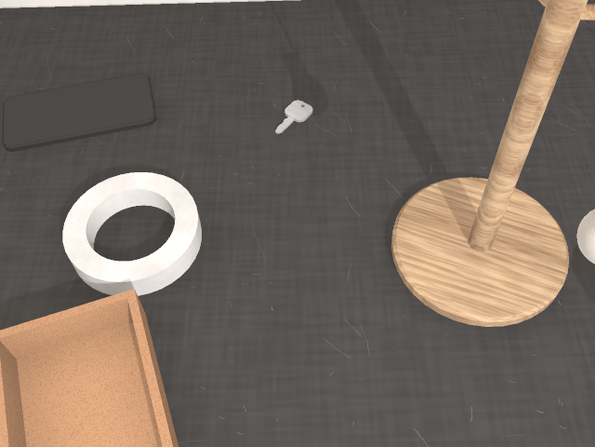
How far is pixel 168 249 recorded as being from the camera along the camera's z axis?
0.547 metres

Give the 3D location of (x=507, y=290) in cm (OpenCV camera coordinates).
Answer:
(16.9, 5.3, 52.9)

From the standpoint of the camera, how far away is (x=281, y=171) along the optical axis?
0.625m

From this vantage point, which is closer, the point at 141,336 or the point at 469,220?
the point at 141,336

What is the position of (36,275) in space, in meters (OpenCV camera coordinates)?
(-0.224, 0.044, 0.564)

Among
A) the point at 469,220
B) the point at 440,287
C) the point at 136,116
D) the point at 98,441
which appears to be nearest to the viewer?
the point at 98,441

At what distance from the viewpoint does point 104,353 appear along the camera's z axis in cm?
51.7

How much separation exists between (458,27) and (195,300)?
17.19 inches

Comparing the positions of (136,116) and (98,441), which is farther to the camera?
(136,116)

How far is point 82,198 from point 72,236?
40mm

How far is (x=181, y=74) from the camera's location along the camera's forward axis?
0.707m

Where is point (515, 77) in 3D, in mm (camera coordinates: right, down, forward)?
(230, -153, 692)

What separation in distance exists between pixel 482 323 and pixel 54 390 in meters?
0.335

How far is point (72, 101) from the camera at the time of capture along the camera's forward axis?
2.216 feet

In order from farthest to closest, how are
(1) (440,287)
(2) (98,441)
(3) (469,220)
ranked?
(3) (469,220), (1) (440,287), (2) (98,441)

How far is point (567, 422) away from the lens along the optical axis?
1.574 feet

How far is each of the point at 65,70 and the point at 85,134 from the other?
0.363ft

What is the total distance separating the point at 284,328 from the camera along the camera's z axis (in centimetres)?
52.9

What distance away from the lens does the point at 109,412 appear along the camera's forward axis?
1.605ft

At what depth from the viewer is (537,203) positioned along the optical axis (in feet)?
1.898

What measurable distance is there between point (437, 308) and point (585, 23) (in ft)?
1.379

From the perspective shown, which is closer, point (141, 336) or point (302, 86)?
point (141, 336)

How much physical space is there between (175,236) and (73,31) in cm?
34.1
